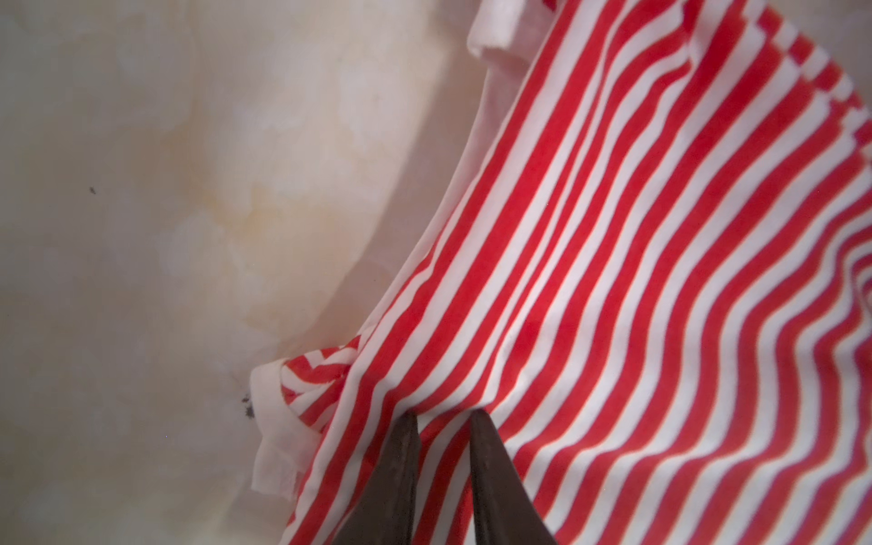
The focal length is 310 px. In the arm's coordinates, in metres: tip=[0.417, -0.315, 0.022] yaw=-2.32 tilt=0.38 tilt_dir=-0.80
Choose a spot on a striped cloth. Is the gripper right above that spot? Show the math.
Striped cloth: at (634, 298)
Going straight down, the gripper lands at: (435, 440)
Error right in the image ≈ 0.059 m
Error up in the image ≈ 0.040 m
Image right, in the arm's axes = (cos(yaw), sin(yaw)) = (cos(-2.32), sin(-2.32)) = (-0.681, -0.732)
Image up, in the arm's axes = (-sin(yaw), cos(yaw)) = (0.732, -0.681)
Move = error right · image right + error up · image up = 0.059 · (-0.681, -0.732) + 0.040 · (0.732, -0.681) = (-0.011, -0.070) m
Target = tip + move = (0.417, -0.315) + (-0.011, -0.070) = (0.406, -0.385) m
Distance to move = √((-0.011)² + (-0.070)²) = 0.071 m
Lined up (within 0.02 m)? 0.071 ≥ 0.02, so no
